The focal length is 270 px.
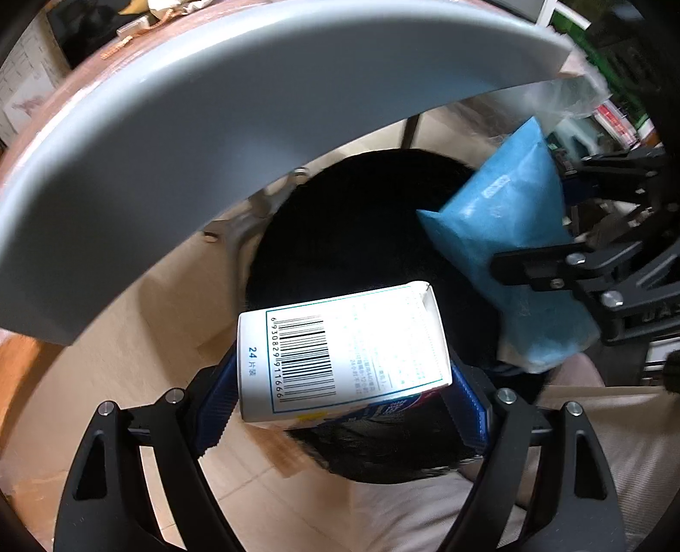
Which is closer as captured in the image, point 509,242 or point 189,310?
point 509,242

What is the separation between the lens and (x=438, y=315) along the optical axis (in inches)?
3.67

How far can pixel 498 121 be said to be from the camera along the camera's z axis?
1.036 ft

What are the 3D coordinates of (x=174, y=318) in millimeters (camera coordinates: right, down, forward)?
(-543, 138, 742)

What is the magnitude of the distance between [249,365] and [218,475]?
839 mm

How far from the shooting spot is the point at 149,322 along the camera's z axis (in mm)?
730

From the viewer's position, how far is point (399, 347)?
0.09 m

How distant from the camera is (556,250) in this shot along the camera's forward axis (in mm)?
70

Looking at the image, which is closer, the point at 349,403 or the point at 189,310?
the point at 349,403

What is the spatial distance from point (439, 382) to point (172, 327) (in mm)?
884

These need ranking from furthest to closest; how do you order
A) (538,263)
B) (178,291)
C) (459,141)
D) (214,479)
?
(459,141) → (178,291) → (214,479) → (538,263)

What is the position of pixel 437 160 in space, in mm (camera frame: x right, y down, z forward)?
(72, -85, 172)

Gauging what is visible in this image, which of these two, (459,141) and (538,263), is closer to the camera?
(538,263)

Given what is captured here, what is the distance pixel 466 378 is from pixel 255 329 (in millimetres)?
76

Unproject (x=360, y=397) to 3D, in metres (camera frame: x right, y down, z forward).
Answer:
(0.007, 0.039, 0.078)

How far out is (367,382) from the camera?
81 mm

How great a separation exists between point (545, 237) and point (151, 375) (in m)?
0.98

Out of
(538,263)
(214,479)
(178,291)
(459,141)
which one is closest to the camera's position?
(538,263)

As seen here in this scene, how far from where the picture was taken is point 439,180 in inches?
6.85

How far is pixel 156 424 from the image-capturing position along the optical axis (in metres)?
0.05

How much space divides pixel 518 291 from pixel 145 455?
900mm

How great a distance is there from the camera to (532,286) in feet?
0.26

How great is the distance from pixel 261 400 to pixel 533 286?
0.10 metres
